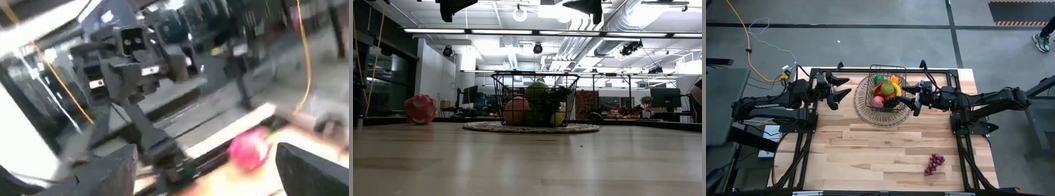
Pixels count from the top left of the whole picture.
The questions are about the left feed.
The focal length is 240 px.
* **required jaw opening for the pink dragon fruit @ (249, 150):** 4.0 inches.
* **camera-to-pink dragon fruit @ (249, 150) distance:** 22.0 inches.
